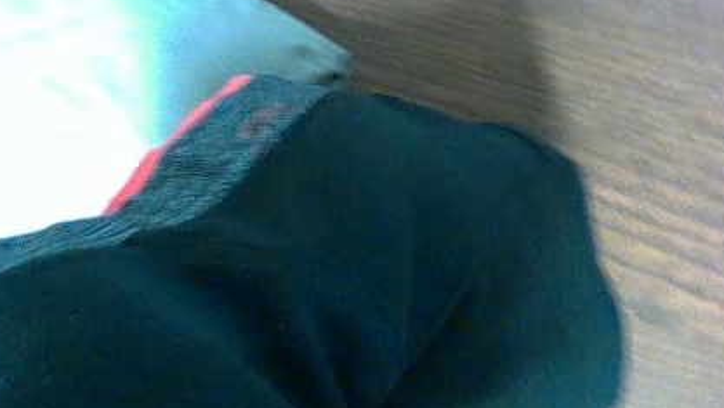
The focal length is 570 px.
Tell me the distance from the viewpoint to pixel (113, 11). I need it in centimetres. The depth is 23.7 cm.
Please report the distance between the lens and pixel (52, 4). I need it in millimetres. Estimated at 235 mm.
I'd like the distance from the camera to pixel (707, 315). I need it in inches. 11.7 in.
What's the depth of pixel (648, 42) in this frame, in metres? 0.304 m.
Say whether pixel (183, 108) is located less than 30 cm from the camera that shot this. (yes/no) yes
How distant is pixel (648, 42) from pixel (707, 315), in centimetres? My estimate is 14.1 cm.
